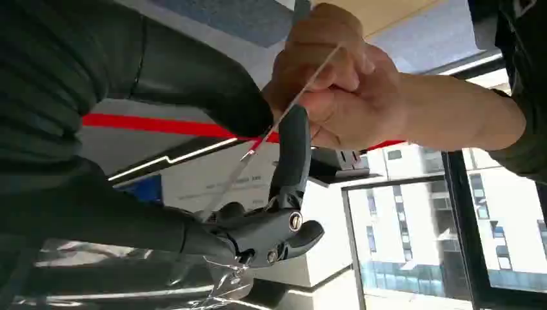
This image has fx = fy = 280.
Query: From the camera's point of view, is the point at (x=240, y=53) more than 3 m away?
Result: nope
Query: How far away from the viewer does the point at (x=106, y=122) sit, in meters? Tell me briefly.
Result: Somewhere near 0.70 m.
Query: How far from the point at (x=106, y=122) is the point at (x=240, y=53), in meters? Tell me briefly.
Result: Somewhere around 1.45 m.
